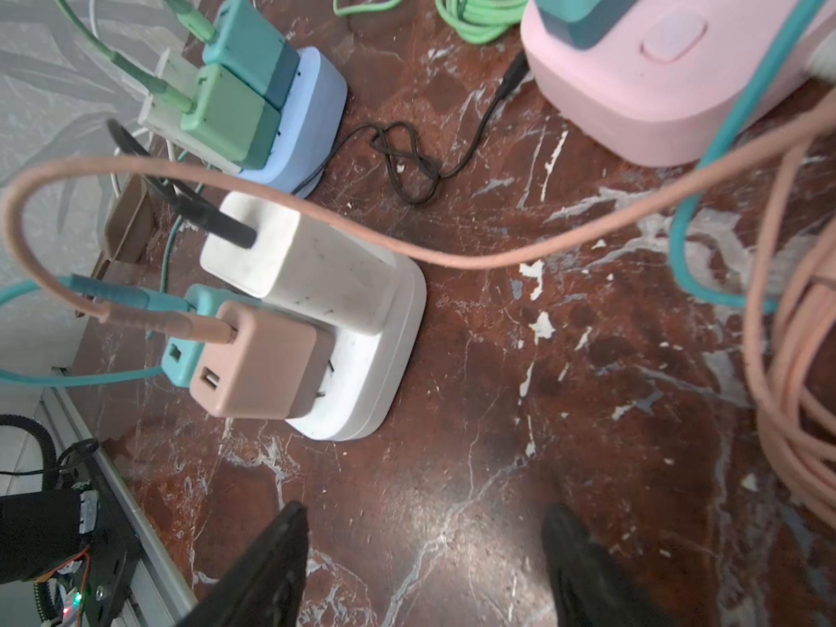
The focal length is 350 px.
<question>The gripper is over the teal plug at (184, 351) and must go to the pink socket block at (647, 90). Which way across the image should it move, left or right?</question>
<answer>Right.</answer>
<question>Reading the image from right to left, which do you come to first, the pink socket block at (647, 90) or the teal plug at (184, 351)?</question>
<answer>The pink socket block.</answer>
